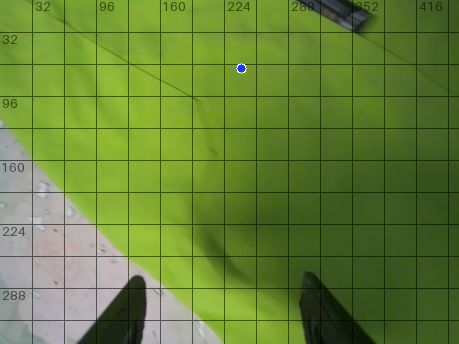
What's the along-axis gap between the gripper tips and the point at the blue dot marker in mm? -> Still 65 millimetres.
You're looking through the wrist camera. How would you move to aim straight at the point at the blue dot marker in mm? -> Roughly 13 millimetres to the right and 64 millimetres up.
